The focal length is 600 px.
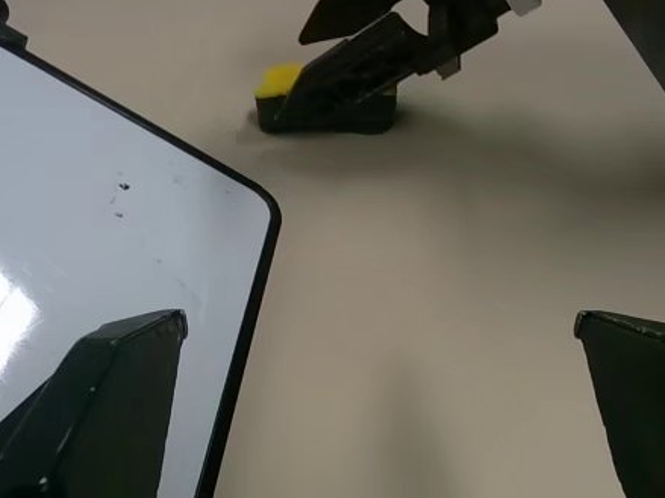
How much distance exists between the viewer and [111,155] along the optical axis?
18.4cm

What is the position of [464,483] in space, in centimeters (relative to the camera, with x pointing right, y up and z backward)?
(3.7, -6.6, -16.4)

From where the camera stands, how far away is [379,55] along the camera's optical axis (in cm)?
25.5

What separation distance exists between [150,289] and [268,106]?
0.155 meters

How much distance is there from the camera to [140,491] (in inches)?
3.05

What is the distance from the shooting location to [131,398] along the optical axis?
76 millimetres

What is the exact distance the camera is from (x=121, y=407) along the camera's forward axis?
72 millimetres

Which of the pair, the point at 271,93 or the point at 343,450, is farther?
the point at 271,93

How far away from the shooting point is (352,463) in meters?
0.170

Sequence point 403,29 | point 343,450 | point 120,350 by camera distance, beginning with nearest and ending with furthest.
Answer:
1. point 120,350
2. point 343,450
3. point 403,29

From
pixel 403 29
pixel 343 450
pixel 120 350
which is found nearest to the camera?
pixel 120 350

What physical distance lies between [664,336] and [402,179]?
19.6cm

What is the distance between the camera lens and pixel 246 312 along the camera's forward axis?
0.177 m

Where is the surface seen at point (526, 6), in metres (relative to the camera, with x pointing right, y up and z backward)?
(0.079, 0.098, -0.245)

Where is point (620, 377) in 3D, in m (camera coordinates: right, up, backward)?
(0.044, -0.020, -0.089)

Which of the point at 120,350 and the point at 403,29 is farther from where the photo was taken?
the point at 403,29

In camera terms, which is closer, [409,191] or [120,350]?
[120,350]

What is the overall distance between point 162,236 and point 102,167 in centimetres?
2.8

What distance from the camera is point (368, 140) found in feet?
0.959

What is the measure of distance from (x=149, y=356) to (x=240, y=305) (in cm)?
9.3

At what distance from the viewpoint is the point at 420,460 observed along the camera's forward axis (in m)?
0.170

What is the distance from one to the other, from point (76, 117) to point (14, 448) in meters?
0.146
